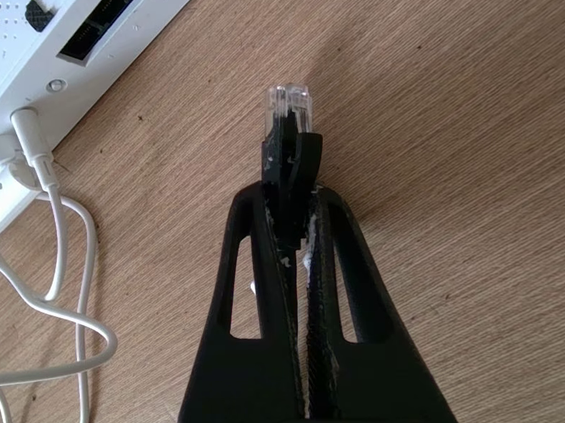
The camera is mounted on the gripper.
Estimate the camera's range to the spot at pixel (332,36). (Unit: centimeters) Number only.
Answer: 12.9
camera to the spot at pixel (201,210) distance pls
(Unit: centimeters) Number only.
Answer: 14.7
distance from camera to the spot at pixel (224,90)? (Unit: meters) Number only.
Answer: 0.144
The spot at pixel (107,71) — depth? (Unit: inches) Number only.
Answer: 6.1
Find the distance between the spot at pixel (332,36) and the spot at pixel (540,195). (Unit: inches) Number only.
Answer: 2.6
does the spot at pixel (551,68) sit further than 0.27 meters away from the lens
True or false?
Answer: False.
